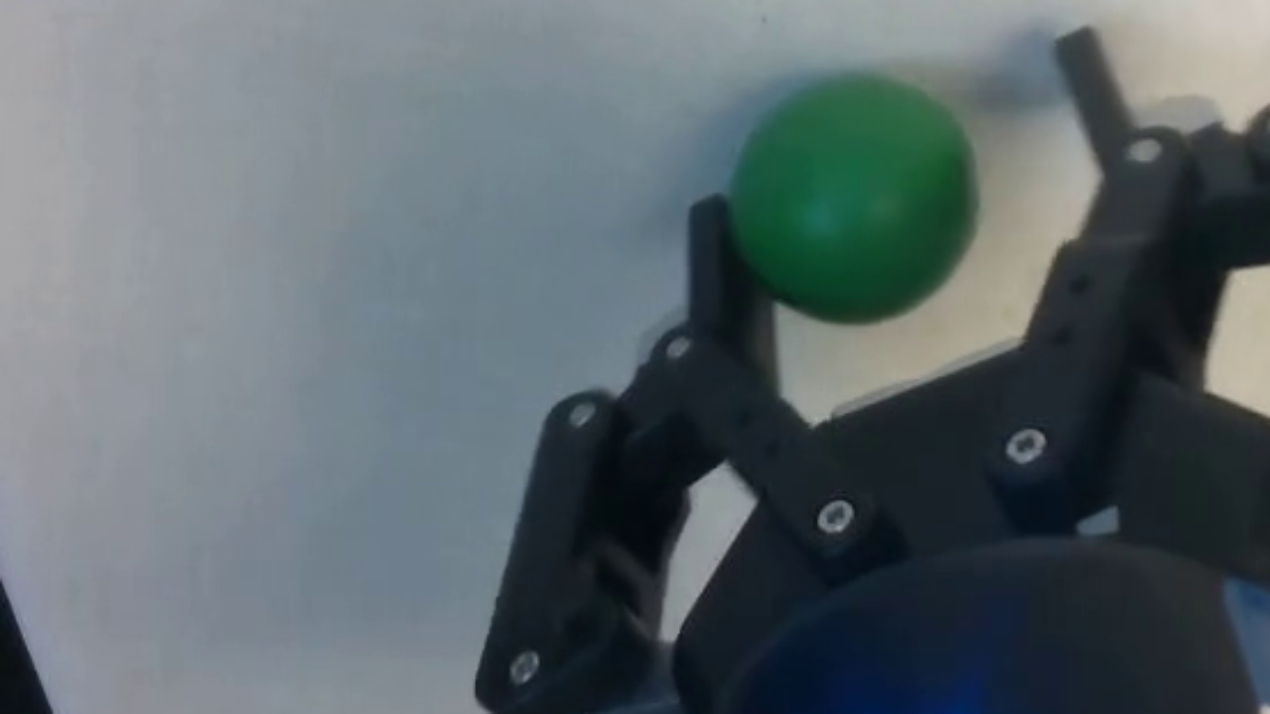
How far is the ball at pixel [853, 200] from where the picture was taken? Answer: The camera is 220 millimeters from the ball at pixel [853, 200].
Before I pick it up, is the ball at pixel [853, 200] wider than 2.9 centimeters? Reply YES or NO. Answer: YES
